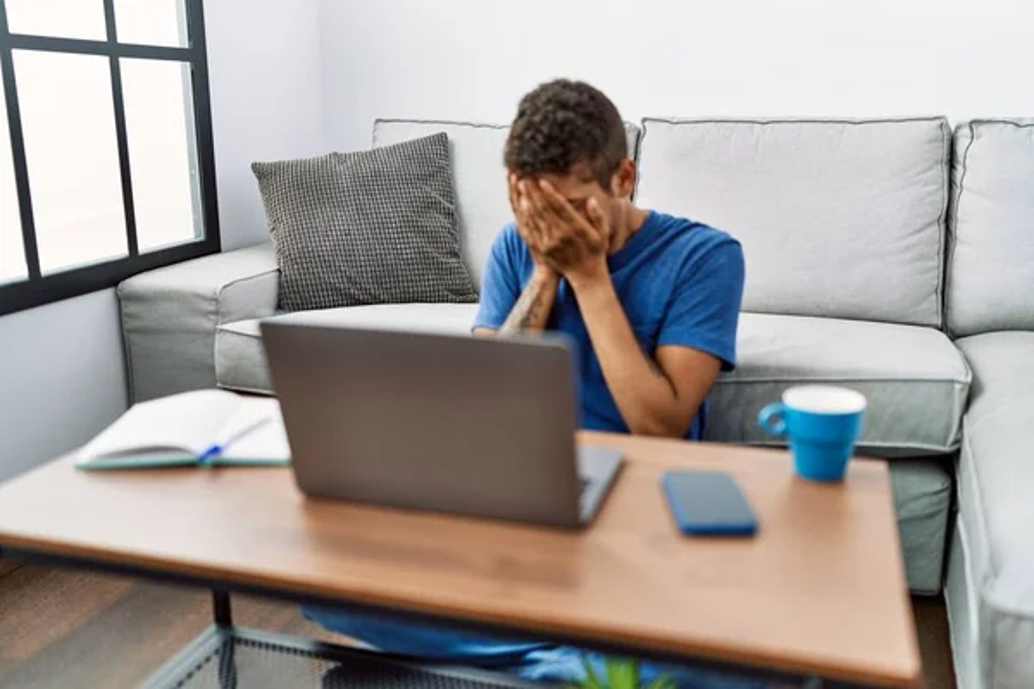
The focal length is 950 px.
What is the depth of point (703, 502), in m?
0.911
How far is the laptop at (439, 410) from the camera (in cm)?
86.6
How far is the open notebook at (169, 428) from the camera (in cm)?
109.5
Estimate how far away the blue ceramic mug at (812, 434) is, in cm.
96.9
